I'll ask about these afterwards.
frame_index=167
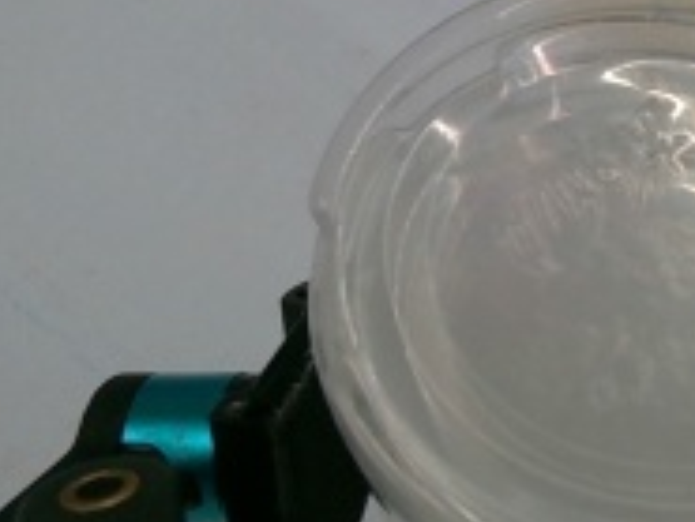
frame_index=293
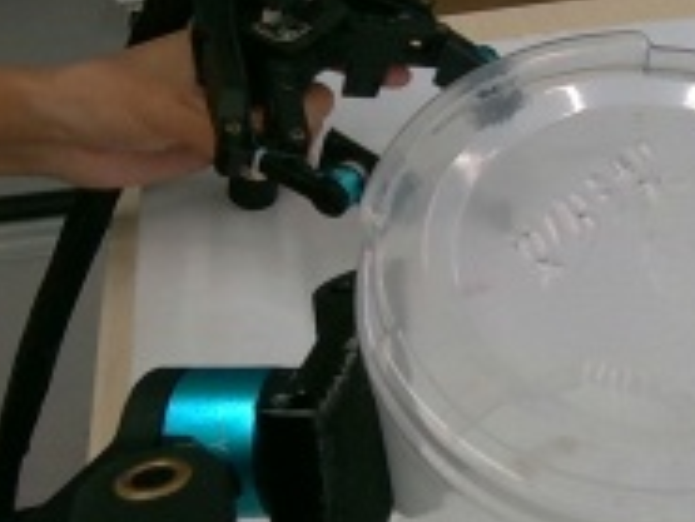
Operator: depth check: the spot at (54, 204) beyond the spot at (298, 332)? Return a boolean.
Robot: true
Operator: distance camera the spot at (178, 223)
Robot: around 42.3 centimetres
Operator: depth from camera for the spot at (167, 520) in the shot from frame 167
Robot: around 6.5 centimetres
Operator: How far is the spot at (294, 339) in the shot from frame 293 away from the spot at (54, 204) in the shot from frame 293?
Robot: around 120.8 centimetres
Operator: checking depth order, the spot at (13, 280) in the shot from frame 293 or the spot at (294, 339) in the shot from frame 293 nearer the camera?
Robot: the spot at (294, 339) in the shot from frame 293
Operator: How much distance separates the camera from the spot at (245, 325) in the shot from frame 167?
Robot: around 26.6 centimetres
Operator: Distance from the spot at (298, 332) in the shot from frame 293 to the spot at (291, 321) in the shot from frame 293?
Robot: around 0.8 centimetres
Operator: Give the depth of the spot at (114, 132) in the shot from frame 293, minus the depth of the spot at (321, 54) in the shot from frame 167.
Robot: 5.4 centimetres
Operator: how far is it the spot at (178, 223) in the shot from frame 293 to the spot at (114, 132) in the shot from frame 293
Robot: around 6.5 centimetres
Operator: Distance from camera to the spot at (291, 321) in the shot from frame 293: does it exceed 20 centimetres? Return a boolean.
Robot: true
